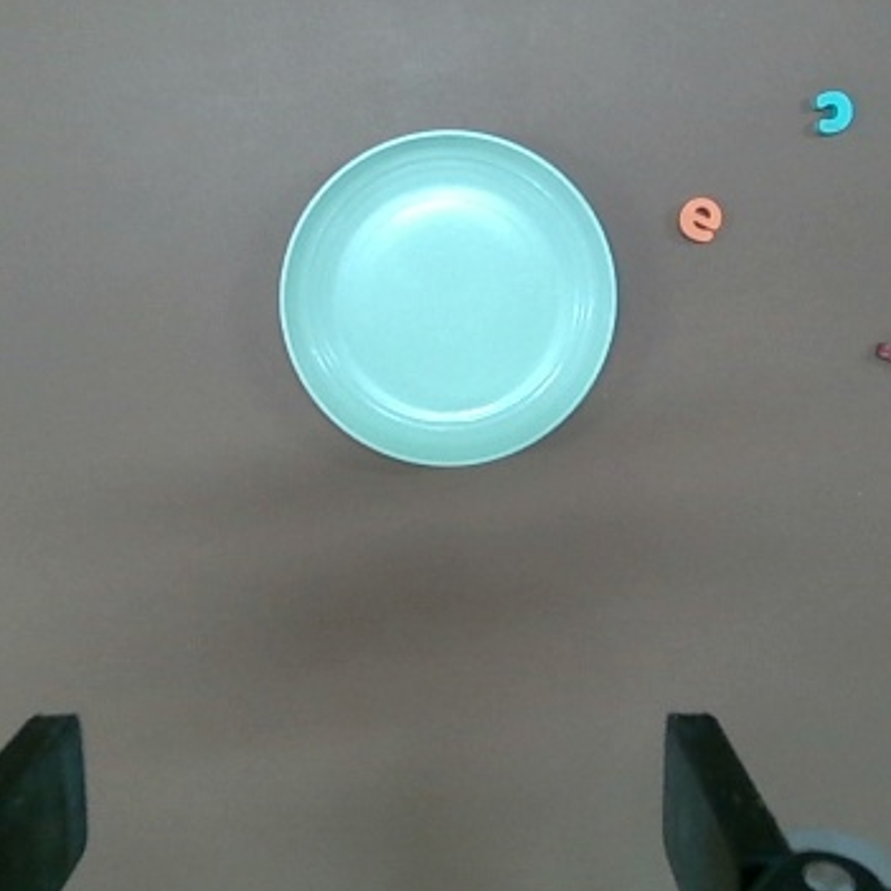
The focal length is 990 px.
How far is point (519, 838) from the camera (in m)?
0.655
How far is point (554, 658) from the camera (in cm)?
63.8
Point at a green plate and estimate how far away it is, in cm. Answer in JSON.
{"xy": [445, 283], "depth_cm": 59.5}
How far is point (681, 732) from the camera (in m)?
0.146
